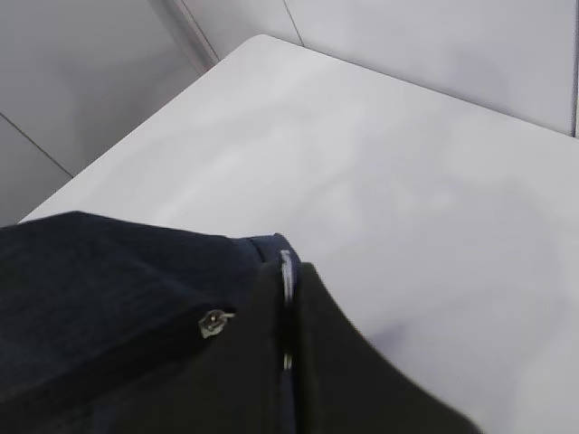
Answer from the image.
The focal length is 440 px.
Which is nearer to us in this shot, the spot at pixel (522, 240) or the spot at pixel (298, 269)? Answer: the spot at pixel (298, 269)
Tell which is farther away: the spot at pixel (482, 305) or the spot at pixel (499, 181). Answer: the spot at pixel (499, 181)
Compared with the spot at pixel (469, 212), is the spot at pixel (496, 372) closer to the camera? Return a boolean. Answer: true
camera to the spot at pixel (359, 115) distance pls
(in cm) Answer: approx. 50.6 centimetres
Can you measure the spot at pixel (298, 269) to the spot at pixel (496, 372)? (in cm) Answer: approx. 24.2 centimetres
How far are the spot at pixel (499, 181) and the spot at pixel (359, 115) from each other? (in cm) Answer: approx. 18.0 centimetres
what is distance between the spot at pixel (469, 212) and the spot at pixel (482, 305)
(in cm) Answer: approx. 8.4 centimetres
